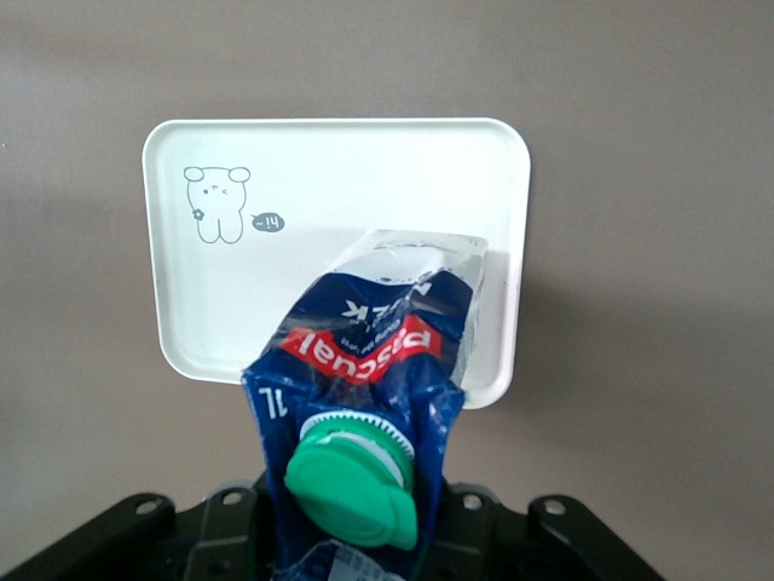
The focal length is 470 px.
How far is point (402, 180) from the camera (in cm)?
35.8
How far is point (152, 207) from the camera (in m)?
0.398
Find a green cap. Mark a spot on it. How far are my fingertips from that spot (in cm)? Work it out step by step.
Where the fingertips would meet: at (359, 462), depth ≈ 16.4 cm
Green cap: at (351, 471), depth ≈ 11.0 cm
Forward = object depth - fingertip depth = 11.0 - 16.4 = -5.4 cm
Right of the fingertips ≈ 0.2 cm
Down from the fingertips ≈ -1.8 cm
Total distance = √(forward² + right² + down²) = √((-5.4)² + 0.2² + (-1.8)²) = 5.7 cm
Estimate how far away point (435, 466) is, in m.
0.116
